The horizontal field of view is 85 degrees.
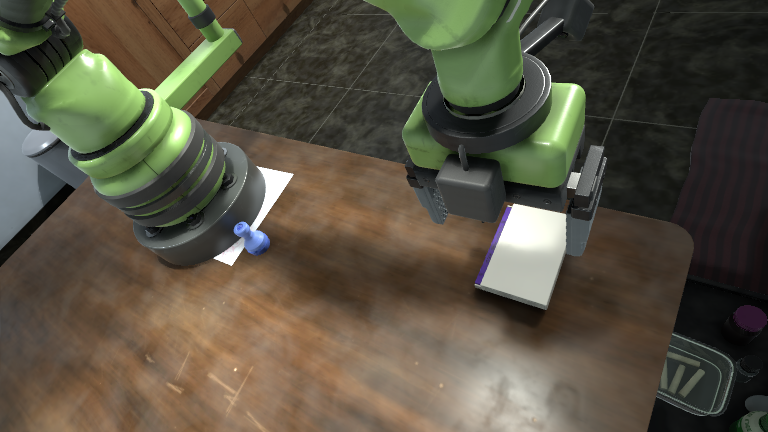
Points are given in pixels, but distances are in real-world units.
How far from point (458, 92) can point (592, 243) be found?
25.0 cm

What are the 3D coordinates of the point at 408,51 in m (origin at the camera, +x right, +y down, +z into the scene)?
(0.115, -0.773, 1.974)

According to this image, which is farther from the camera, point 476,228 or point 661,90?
point 661,90

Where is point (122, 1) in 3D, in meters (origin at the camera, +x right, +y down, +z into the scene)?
(-1.104, -0.905, 1.774)

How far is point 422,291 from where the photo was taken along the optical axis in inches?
16.39

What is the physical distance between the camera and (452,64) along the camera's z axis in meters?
0.20

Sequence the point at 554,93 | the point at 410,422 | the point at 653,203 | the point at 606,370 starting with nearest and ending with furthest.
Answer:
the point at 554,93 < the point at 606,370 < the point at 410,422 < the point at 653,203

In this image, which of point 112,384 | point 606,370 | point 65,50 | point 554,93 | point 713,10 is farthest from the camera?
point 713,10

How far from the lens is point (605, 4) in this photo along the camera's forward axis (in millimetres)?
1698

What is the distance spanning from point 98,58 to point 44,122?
8.2cm

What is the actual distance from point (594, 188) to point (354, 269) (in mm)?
277

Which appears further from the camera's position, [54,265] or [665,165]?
[665,165]

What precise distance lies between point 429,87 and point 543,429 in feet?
0.87

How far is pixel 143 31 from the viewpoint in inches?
73.52

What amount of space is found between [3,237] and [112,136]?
2.27 metres

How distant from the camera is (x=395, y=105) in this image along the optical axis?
178.3 cm

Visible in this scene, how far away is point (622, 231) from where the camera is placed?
0.38 meters

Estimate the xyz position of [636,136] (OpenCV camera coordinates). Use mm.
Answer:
(785, -247, 1307)

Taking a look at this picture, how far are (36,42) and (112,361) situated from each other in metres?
0.35

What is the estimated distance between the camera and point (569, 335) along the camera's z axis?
349 millimetres

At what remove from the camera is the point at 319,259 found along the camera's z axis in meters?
0.48

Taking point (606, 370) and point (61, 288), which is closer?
point (606, 370)

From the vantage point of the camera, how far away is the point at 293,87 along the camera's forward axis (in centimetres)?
213.5
